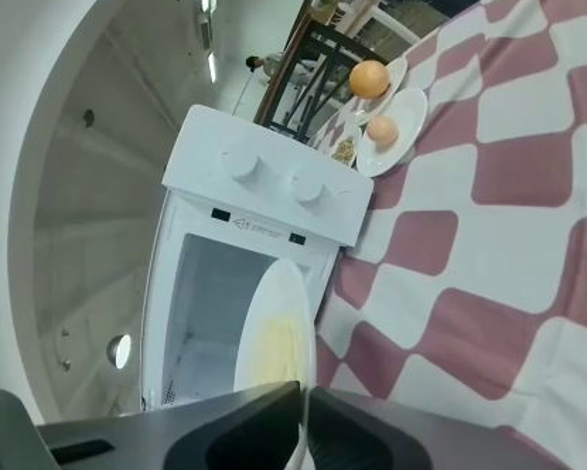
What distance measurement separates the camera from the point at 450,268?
148 mm

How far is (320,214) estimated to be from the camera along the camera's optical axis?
257 millimetres

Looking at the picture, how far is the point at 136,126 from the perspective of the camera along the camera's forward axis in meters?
2.77

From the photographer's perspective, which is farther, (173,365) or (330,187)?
(173,365)

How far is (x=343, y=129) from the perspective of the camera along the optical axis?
19.71 inches

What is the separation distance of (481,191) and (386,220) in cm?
11.6

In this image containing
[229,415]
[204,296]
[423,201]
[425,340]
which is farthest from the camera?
[204,296]

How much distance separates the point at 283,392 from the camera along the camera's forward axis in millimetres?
82

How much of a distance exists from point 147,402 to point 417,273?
420 mm

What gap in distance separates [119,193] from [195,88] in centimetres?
266.6

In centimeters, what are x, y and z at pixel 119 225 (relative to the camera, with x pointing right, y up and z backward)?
(-284.4, 25.0, -303.5)

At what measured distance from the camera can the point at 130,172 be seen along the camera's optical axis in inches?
118.67

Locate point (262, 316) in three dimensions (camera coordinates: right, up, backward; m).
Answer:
(-0.026, -0.066, -0.166)

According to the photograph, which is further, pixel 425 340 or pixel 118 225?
pixel 118 225

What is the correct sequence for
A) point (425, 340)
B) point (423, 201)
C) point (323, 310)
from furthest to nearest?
point (323, 310)
point (423, 201)
point (425, 340)

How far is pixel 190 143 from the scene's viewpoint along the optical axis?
0.21 m

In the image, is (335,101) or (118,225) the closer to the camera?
(335,101)

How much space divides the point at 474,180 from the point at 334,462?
8.76 inches

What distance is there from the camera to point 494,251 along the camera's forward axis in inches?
4.62

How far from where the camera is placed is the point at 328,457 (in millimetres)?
63

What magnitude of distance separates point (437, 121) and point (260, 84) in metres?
5.32

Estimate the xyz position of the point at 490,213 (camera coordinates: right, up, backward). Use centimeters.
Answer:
(15.0, 2.3, -12.9)

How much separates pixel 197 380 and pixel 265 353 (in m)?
0.32
